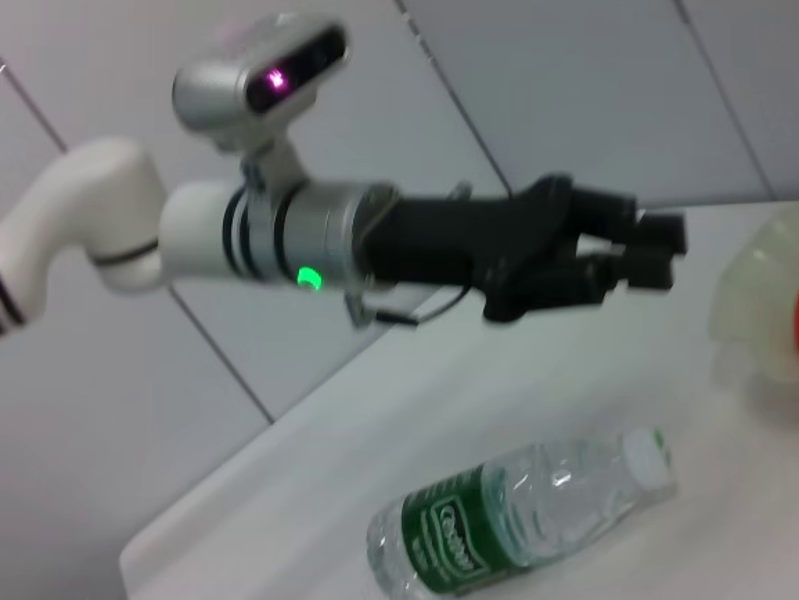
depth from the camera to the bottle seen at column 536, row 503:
0.45 meters
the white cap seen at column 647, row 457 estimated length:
0.03 meters
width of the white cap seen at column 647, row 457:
0.02 meters
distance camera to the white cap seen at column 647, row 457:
0.43 meters
